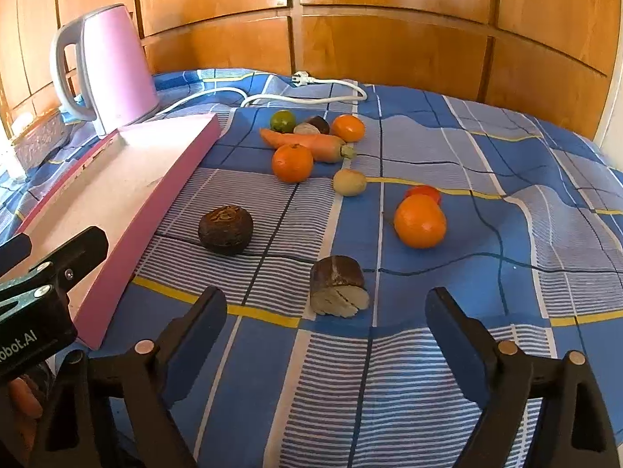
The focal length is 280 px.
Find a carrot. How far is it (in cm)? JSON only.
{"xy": [327, 148], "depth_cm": 27.9}
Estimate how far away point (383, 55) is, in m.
0.467
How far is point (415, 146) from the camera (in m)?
0.322
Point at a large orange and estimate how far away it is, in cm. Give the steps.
Position in the image: (419, 220)
Opposite edges: (397, 234), (441, 209)
Apparent span = √((441 - 397)² + (234 - 209)²) = 51 px
Physical span ≈ 3.7 cm
Depth = focal length × physical span / apparent span = 280 × 3.7 / 51 = 20.3 cm
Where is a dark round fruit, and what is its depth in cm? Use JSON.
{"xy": [226, 228], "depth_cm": 18.5}
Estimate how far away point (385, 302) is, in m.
0.162
